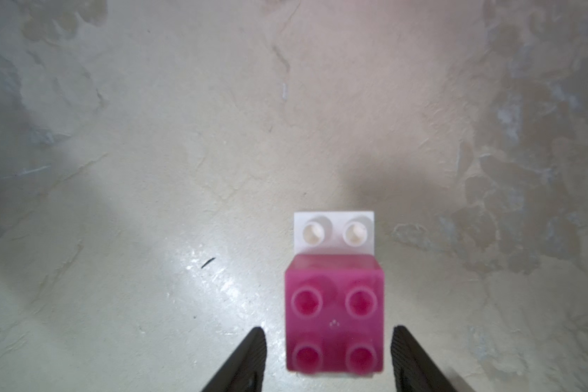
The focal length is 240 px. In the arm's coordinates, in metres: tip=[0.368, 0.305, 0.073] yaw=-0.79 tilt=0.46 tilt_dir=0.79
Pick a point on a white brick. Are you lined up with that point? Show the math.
White brick: pixel (334, 230)
Going straight down, the gripper lands at: (329, 344)
Offset right in the image ≈ 0.002 m
Offset up in the image ≈ 0.043 m
Image right, in the arm's axes = (cos(yaw), sin(yaw)) = (cos(-0.79), sin(-0.79)) = (0.704, -0.710)
Image up, in the arm's axes = (-sin(yaw), cos(yaw)) = (0.710, 0.704)
Move = offset right × image right + offset up × image up = 0.002 × (0.704, -0.710) + 0.043 × (0.710, 0.704) = (0.032, 0.029) m
Goal = tip + move = (0.368, 0.305) + (0.032, 0.029) = (0.400, 0.334) m
Length of the move = √(0.032² + 0.029²) = 0.043 m
Lined up (within 0.02 m)? 0.043 ≥ 0.02, so no
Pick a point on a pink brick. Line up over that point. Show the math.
Pink brick: pixel (334, 318)
Going straight down, the gripper lands at: (329, 344)
Offset right in the image ≈ 0.001 m
Offset up in the image ≈ 0.020 m
Image right, in the arm's axes = (cos(yaw), sin(yaw)) = (cos(-0.79), sin(-0.79)) = (0.704, -0.710)
Image up, in the arm's axes = (-sin(yaw), cos(yaw)) = (0.710, 0.704)
Move = offset right × image right + offset up × image up = 0.001 × (0.704, -0.710) + 0.020 × (0.710, 0.704) = (0.015, 0.013) m
Goal = tip + move = (0.368, 0.305) + (0.015, 0.013) = (0.383, 0.318) m
Length of the move = √(0.015² + 0.013²) = 0.01985 m
Already lined up (within 0.02 m)? 0.01985 < 0.02, so yes
